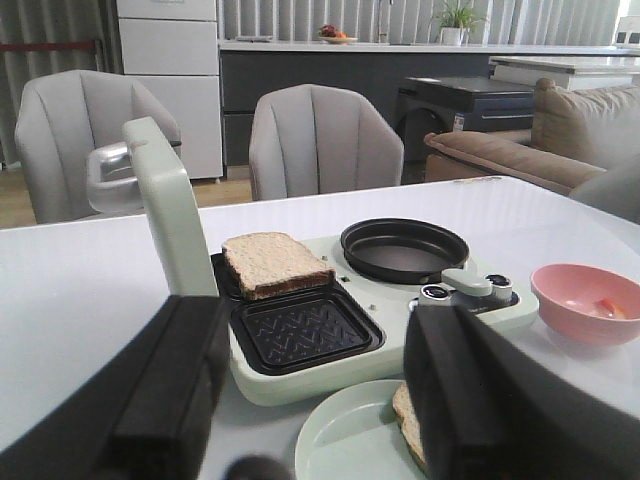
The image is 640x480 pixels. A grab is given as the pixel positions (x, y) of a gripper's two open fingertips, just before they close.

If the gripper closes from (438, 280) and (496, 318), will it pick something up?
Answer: Yes

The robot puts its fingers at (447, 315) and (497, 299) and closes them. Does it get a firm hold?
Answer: Yes

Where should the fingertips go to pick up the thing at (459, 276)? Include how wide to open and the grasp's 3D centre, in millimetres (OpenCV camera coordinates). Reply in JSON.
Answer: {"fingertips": [[433, 289], [493, 311]], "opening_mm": 68, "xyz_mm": [153, 89, 530]}

